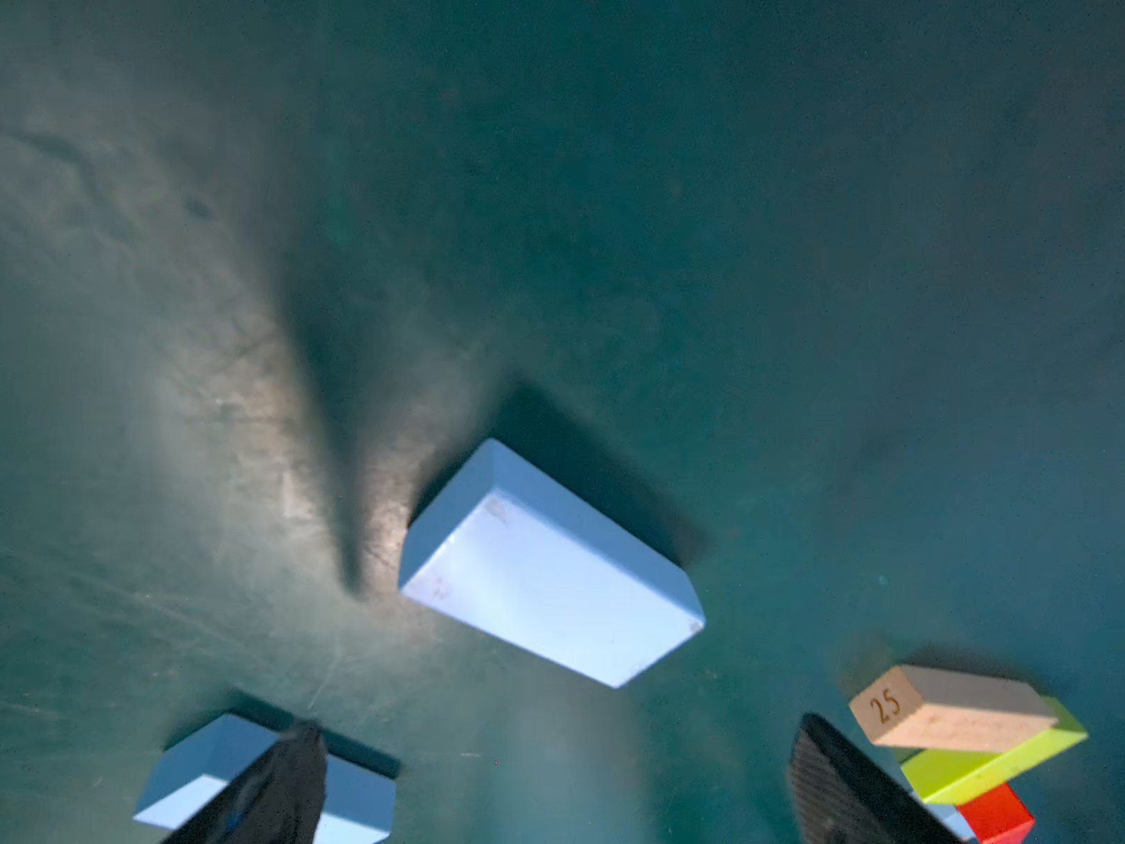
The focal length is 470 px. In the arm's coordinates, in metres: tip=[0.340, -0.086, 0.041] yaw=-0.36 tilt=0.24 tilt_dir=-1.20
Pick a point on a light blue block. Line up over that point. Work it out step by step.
Light blue block: at (517, 558)
Where the gripper would land: (554, 658)
Gap right in the picture: about -0.006 m
Gap up in the picture: about 0.032 m
Picture right, in the arm's axes = (cos(yaw), sin(yaw)) = (cos(-0.36), sin(-0.36)) = (0.936, -0.352)
Picture up, in the arm's axes = (-sin(yaw), cos(yaw)) = (0.352, 0.936)
Move = gap right * picture right + gap up * picture up = -0.006 * (0.936, -0.352) + 0.032 * (0.352, 0.936) = (0.006, 0.032) m
Target = tip + move = (0.340, -0.086) + (0.006, 0.032) = (0.346, -0.054) m
Distance to move = sqrt(0.006^2 + 0.032^2) = 0.033 m
Lined up before the move (within 0.02 m)? 0.033 >= 0.02, so no
